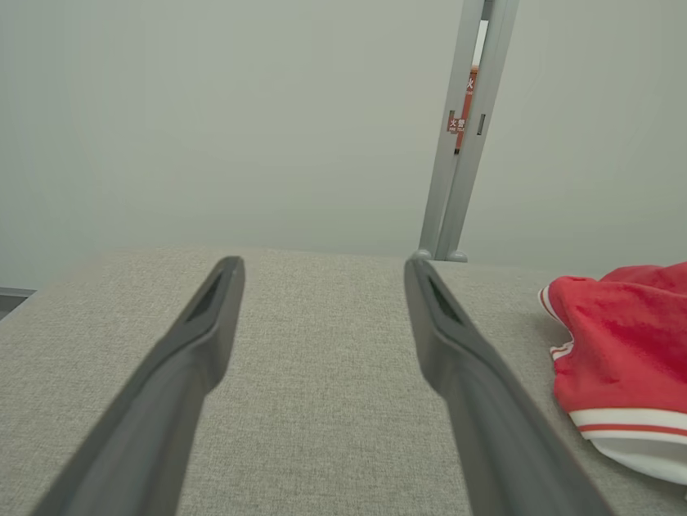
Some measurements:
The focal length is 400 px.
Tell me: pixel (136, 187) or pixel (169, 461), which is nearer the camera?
pixel (169, 461)
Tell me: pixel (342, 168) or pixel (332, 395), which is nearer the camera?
pixel (332, 395)
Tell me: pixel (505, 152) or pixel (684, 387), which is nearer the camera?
pixel (684, 387)
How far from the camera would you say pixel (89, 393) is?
25.8 cm
